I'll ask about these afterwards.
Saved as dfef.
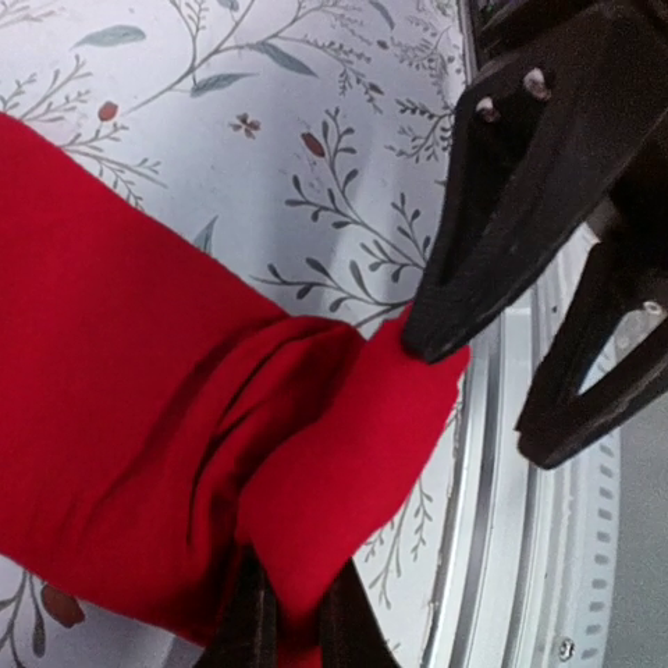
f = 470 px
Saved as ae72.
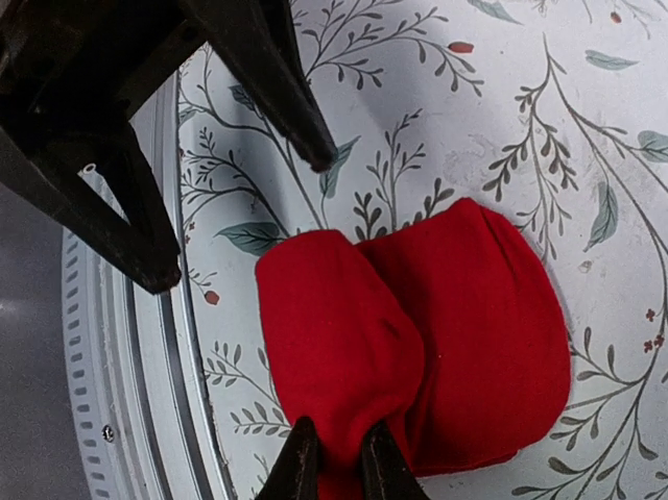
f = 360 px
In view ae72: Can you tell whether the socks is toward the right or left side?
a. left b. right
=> b.
